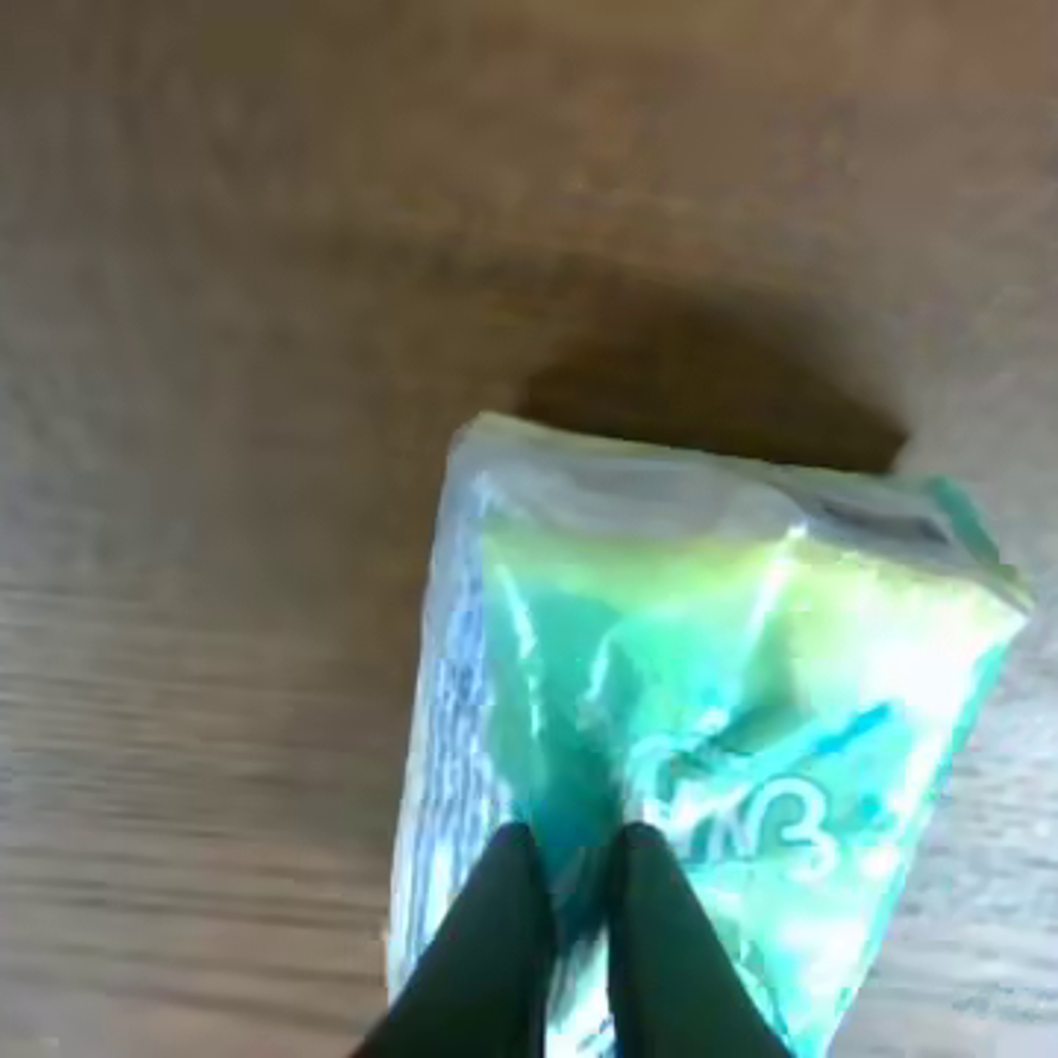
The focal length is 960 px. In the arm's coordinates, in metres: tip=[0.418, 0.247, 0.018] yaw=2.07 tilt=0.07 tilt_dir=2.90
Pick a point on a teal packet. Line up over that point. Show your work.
Teal packet: pixel (724, 627)
Going straight down, the gripper lands at: (565, 876)
Error right in the image ≈ 0.014 m
Error up in the image ≈ 0.028 m
Image right, in the arm's axes = (cos(yaw), sin(yaw)) = (cos(2.07), sin(2.07)) = (-0.479, 0.878)
Image up, in the arm's axes = (-sin(yaw), cos(yaw)) = (-0.878, -0.479)
Move = error right × image right + error up × image up = 0.014 × (-0.479, 0.878) + 0.028 × (-0.878, -0.479) = (-0.031, -0.001) m
New position = tip + move = (0.418, 0.247) + (-0.031, -0.001) = (0.387, 0.246) m
Length of the move = √((-0.031)² + (-0.001)²) = 0.031 m
Already lined up (within 0.02 m)? 0.031 ≥ 0.02, so no
